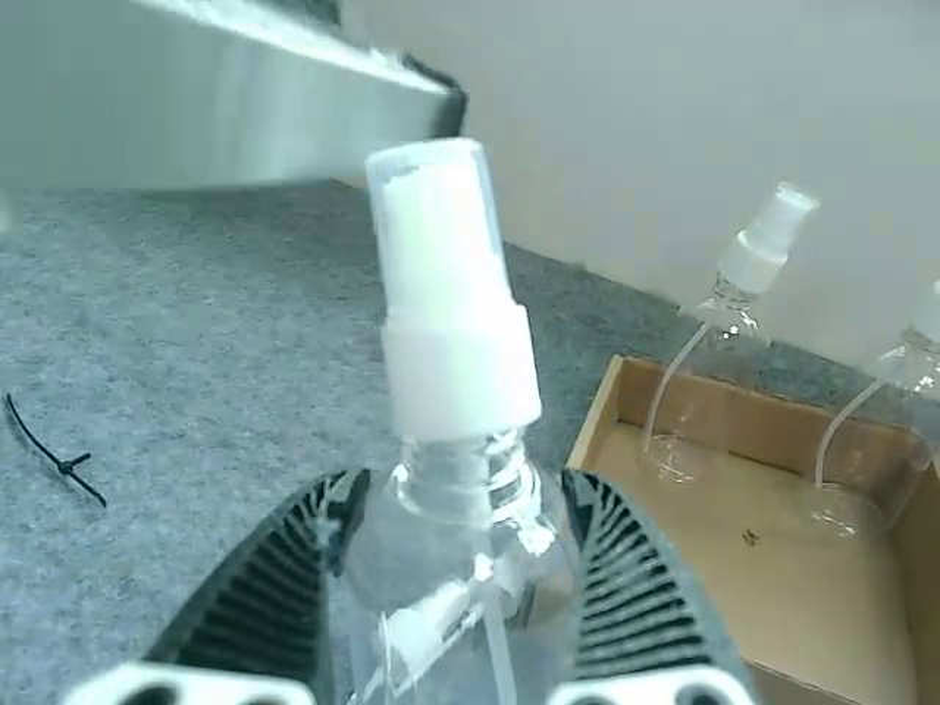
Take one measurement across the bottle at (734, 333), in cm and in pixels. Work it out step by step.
Actual span ≈ 3.8 cm
Opposite edges: (681, 314), (765, 344)
Span in pixels = sqrt((765 - 681)^2 + (344 - 314)^2) = 89 px
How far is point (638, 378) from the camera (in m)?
0.344
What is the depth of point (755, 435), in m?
0.335
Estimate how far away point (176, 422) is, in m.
0.334
